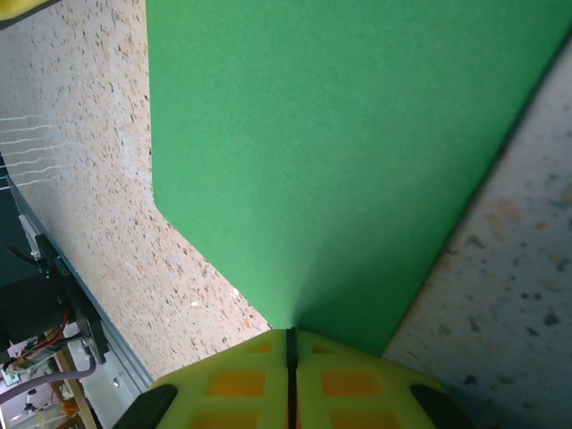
Operator: I want to know how far pixel (256,116) is from the camera.
a. 3 inches
b. 6 inches
Robot: a.
Operator: Depth of pixel (58,297) minus depth of pixel (92,62)?
a. 5 inches
b. 9 inches
Robot: b.
Operator: Assess if pixel (35,144) is at a larger distance from the camera than pixel (92,365).
a. No
b. Yes
Robot: a.
Operator: the depth at pixel (492,260)? (Unit: inches) Roughly is fine.
Robot: 2 inches
Operator: Quick one: depth of pixel (206,345)?
a. 9 inches
b. 6 inches
Robot: b.
